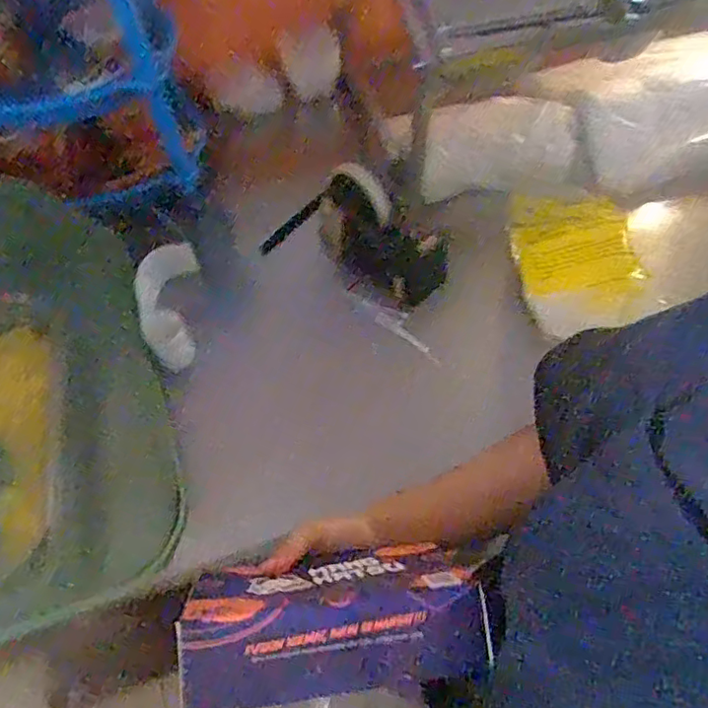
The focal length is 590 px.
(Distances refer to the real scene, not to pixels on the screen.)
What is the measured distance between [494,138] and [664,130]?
0.206 m

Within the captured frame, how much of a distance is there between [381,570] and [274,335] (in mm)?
333

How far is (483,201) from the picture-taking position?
727mm

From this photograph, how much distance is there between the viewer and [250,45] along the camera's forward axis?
0.784m

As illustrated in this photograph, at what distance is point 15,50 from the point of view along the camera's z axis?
61.6 cm

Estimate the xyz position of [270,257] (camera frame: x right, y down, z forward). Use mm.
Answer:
(-98, -113, 692)

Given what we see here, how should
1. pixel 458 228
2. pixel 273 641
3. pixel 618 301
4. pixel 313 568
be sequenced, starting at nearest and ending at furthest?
pixel 273 641
pixel 313 568
pixel 618 301
pixel 458 228

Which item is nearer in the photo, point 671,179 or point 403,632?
point 403,632

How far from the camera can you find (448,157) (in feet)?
2.336

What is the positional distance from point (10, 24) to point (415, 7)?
41.8 cm

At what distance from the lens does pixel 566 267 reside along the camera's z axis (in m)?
0.650

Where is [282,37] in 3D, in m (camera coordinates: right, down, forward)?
(-0.091, -0.404, 0.754)

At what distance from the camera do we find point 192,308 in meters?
0.660

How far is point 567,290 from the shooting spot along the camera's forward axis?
0.631 m

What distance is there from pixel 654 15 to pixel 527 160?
19.3cm

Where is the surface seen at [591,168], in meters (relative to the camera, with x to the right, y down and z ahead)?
(0.290, -0.228, 0.721)

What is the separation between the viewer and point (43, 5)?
1.935 feet

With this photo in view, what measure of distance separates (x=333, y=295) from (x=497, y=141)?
27.3cm

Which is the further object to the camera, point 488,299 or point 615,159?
point 615,159

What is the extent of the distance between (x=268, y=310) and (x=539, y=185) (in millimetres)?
363

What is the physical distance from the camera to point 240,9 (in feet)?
2.365

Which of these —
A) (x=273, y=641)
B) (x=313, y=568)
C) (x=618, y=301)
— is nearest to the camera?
(x=273, y=641)

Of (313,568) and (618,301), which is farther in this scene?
(618,301)
